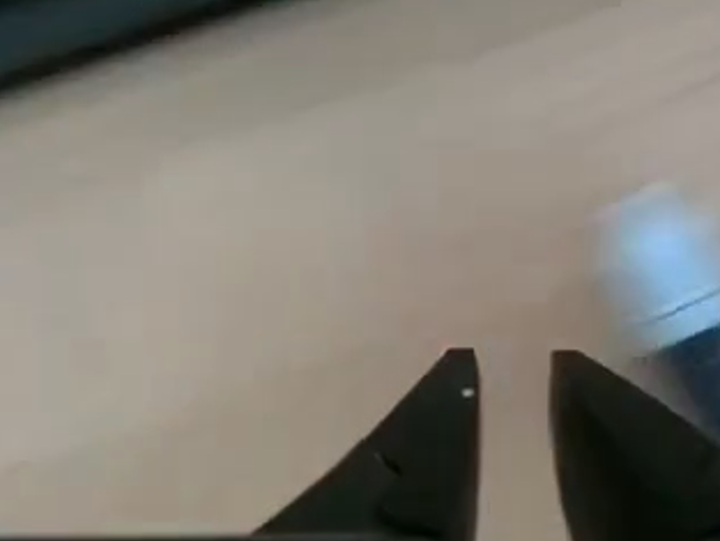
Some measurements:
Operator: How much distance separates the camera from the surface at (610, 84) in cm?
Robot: 13.1 centimeters
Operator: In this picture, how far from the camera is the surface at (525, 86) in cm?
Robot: 13.3 centimeters
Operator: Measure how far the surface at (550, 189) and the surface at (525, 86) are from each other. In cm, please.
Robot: 2.0 centimeters
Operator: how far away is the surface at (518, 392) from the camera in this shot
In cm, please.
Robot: 13.8 centimeters
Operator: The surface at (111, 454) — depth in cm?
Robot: 14.9 centimeters
